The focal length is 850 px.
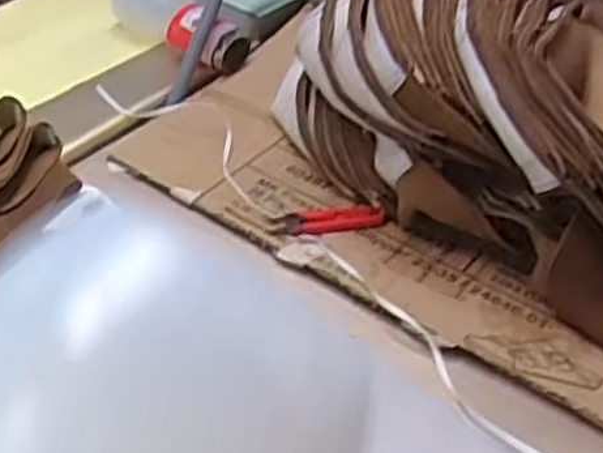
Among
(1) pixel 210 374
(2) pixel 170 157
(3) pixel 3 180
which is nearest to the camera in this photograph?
(1) pixel 210 374

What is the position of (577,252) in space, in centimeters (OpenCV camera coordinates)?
(18.9, 1.9, 64.8)

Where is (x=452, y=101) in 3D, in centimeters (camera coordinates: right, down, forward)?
(10.5, -9.0, 65.0)

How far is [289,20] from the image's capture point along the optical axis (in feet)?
3.17

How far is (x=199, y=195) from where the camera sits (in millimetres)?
737

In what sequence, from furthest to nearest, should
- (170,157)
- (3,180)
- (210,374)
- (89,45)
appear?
(89,45) > (170,157) > (3,180) > (210,374)

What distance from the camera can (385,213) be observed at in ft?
2.43

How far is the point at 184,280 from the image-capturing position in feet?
2.17

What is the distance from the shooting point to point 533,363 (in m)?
0.64

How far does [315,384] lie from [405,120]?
210 mm

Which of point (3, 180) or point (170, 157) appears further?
point (170, 157)

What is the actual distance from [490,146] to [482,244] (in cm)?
9.7

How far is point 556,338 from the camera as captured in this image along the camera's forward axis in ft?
2.18

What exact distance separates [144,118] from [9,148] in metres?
0.15

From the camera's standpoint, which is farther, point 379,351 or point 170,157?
point 170,157

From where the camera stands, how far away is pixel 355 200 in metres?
0.75

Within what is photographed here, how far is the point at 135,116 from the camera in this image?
81.9 centimetres

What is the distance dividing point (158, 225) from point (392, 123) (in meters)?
0.20

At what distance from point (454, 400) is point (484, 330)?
0.227ft

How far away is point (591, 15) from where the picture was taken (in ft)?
2.27

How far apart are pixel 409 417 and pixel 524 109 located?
226 millimetres

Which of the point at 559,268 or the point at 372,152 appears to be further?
the point at 372,152

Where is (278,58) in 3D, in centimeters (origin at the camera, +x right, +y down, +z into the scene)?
(-2.7, -17.7, 91.1)
